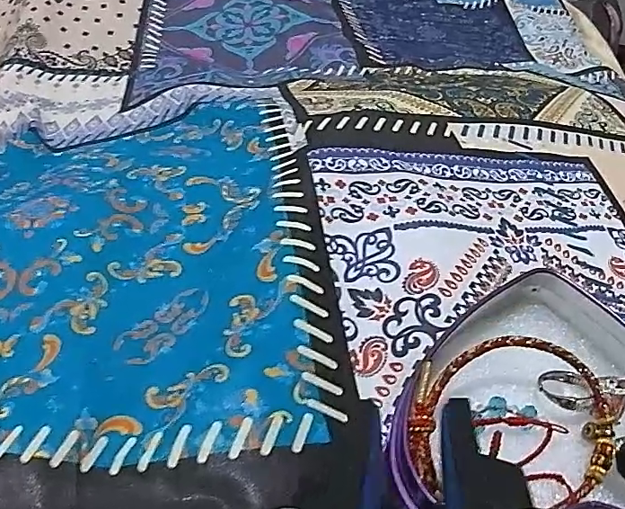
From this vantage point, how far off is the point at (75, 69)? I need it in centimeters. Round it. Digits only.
43
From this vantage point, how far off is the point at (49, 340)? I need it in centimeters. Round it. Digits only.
19
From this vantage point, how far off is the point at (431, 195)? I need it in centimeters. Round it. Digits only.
25
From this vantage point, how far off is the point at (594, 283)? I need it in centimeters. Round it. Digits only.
23
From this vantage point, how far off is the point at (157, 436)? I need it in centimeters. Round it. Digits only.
17
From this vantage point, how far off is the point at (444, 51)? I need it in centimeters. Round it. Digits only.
52
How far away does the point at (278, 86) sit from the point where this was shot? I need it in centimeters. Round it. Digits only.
40
